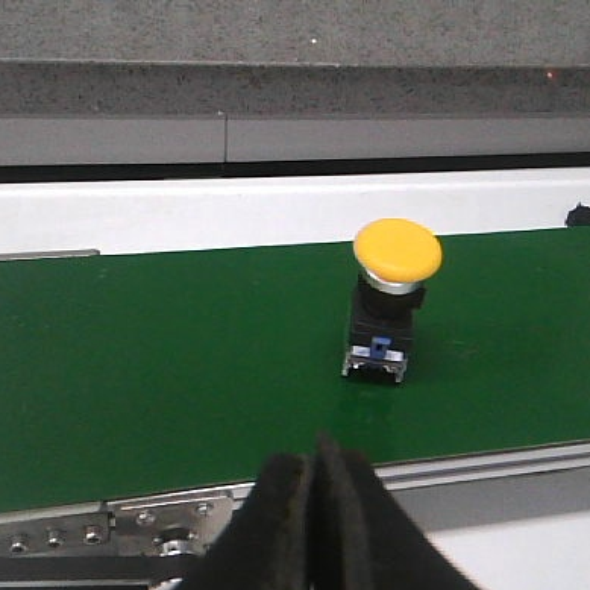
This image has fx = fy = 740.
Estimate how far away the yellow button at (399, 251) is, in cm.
31.8
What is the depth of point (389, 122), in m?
0.56
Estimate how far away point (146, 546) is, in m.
0.32
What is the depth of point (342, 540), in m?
0.09
